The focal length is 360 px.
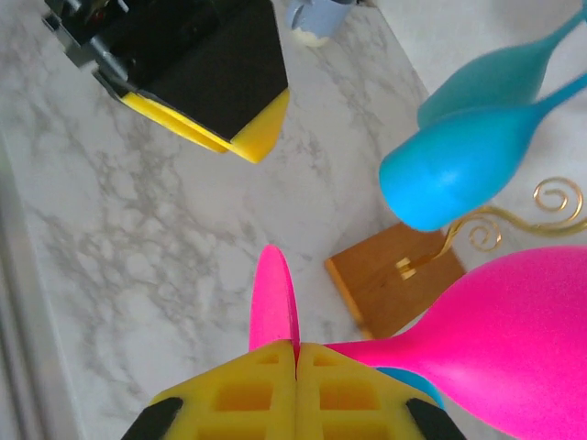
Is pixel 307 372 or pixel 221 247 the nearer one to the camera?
pixel 307 372

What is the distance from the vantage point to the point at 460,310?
0.134m

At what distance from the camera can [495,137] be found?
23.9 centimetres

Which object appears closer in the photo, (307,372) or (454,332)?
(307,372)

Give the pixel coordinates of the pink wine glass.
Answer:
[514, 330]

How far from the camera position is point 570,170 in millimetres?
561

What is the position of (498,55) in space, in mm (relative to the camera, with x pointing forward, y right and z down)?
(312, 179, -146)

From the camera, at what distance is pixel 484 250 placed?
1.834ft

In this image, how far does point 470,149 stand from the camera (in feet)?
0.812

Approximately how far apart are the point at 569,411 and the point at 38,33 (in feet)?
1.862

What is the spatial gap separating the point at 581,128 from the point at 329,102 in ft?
1.253

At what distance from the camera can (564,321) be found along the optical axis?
0.114 m

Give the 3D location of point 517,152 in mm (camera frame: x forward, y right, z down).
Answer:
(242, 152, -48)

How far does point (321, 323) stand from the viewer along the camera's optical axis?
431 millimetres

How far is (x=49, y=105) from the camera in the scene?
39.2cm

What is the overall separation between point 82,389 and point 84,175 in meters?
0.210

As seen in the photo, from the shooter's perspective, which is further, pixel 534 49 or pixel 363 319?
pixel 363 319

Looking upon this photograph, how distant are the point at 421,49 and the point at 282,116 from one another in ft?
2.253
